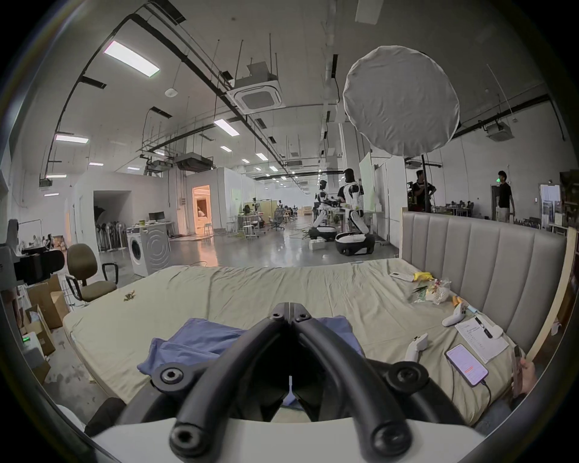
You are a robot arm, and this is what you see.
(1) Quick one: depth of the shirt at (200, 341)?
Solution: 1.5 feet
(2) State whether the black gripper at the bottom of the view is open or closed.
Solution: The gripper looks closed, with its two arms meeting at the tip.
(3) How much farther than point (240, 275) is point (139, 235) from the camera?
Solution: 2.9 feet
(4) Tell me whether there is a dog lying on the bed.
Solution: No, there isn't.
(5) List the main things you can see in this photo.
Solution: bed, blue cloth, padded headboard, phone, papers, office chair, washing machine, robots, round panel, ceiling lights
